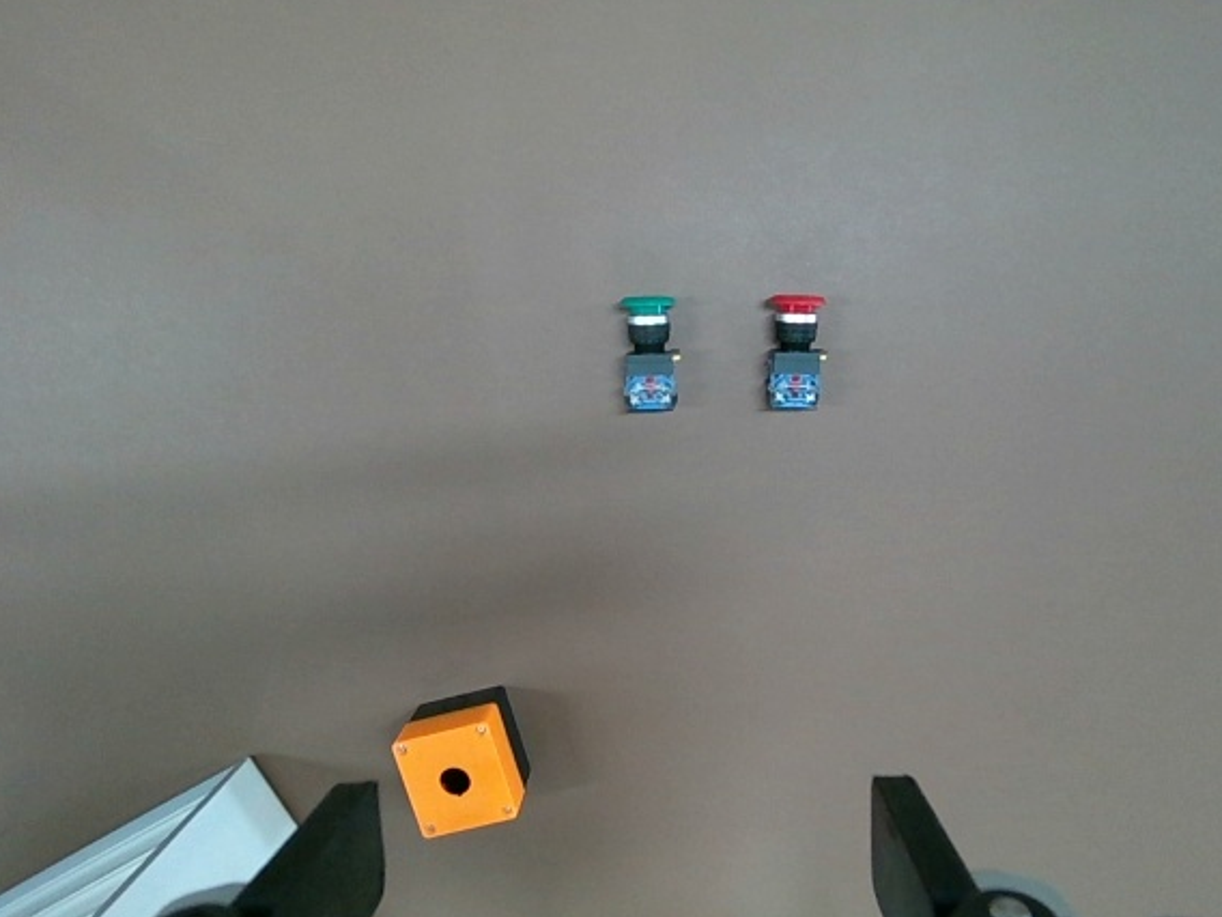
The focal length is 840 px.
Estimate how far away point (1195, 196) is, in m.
0.572
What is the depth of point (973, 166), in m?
0.568
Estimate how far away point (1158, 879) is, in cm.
68.5
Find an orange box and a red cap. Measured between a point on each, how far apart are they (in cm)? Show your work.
Orange box: pixel (459, 750), depth ≈ 59.5 cm
Red cap: pixel (790, 302), depth ≈ 56.7 cm
Gap across the image ≈ 39.1 cm
Depth gap = 59.5 − 56.7 = 2.8 cm
Straight-line distance = √(gap across the image² + depth gap²) = √(39.1² + 2.8²) = 39.2 cm
